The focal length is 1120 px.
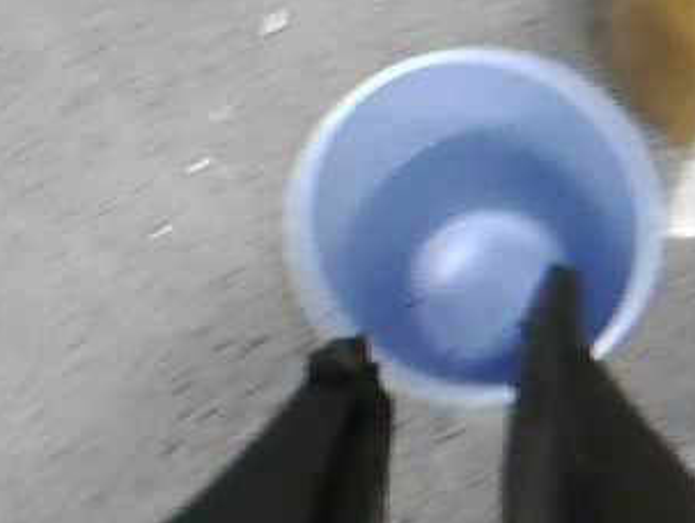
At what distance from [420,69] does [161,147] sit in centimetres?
13.7

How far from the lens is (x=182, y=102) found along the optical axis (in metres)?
0.36

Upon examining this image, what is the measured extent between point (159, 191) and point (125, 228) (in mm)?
15

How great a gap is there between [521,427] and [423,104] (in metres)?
0.16

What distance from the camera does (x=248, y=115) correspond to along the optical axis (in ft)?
1.18

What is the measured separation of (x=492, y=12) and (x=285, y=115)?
0.07 meters

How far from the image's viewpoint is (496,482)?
0.33 metres

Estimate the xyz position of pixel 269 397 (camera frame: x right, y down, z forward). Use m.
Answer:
(-0.023, 0.040, 0.343)

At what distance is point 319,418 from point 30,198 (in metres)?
0.28

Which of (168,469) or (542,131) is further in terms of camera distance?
(168,469)

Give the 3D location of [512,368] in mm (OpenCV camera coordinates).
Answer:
(48, 31, 326)

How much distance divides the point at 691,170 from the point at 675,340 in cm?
5.2

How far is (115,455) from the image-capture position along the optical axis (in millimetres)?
347

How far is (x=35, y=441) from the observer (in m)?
0.35

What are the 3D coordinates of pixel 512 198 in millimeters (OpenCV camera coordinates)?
(47, -18, 321)

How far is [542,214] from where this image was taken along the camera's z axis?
1.050 ft

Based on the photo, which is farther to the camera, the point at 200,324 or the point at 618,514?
the point at 200,324

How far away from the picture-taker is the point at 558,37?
349 millimetres

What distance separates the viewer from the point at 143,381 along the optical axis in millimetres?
350

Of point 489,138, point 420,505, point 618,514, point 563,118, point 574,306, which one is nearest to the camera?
point 618,514

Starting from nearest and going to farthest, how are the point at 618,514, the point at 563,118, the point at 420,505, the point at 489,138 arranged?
1. the point at 618,514
2. the point at 563,118
3. the point at 489,138
4. the point at 420,505

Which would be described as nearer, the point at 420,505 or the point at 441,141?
the point at 441,141

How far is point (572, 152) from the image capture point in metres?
0.26
